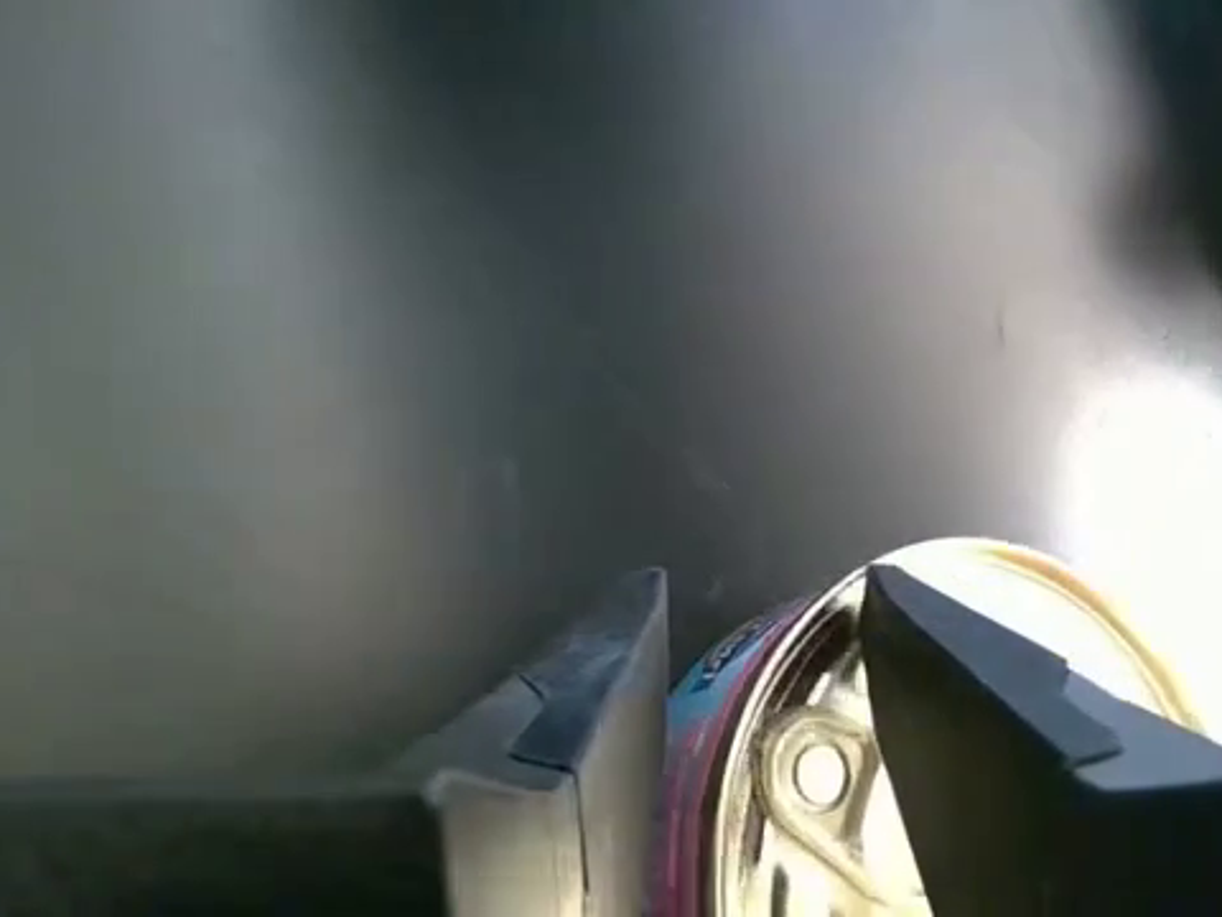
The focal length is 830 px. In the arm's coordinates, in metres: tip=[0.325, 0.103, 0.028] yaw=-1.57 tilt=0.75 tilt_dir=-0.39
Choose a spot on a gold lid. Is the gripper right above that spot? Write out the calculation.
Gold lid: at (808, 760)
Going straight down, the gripper lands at: (775, 600)
Gap right in the image: about 0.004 m
Gap up in the image: about -0.020 m
Image right, in the arm's axes = (cos(yaw), sin(yaw)) = (cos(-1.57), sin(-1.57)) = (0.001, -1.000)
Image up, in the arm's axes = (-sin(yaw), cos(yaw)) = (1.000, 0.001)
Move = gap right * image right + gap up * image up = 0.004 * (0.001, -1.000) + (-0.020) * (1.000, 0.001) = (-0.020, -0.004) m
Target = tip + move = (0.325, 0.103) + (-0.020, -0.004) = (0.305, 0.099) m
Length of the move = sqrt((-0.020)^2 + (-0.004)^2) = 0.02040 m
Lined up (within 0.02 m)? 0.02040 >= 0.02, so no
